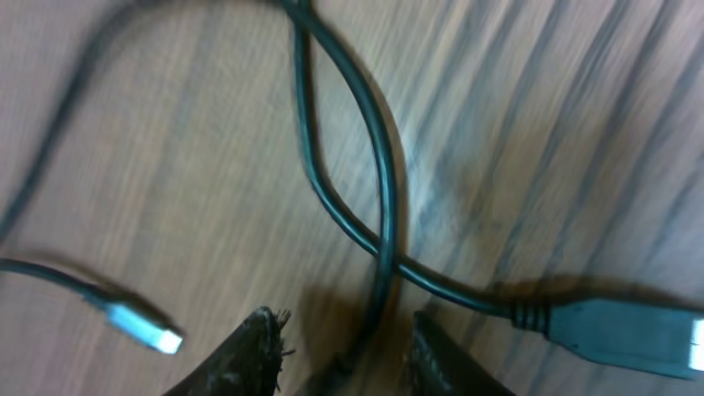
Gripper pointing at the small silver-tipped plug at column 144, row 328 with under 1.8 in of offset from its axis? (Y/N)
N
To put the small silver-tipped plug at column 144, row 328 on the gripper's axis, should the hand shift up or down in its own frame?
down
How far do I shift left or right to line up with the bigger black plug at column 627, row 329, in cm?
6.2 cm right
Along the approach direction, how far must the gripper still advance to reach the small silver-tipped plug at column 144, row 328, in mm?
28 mm
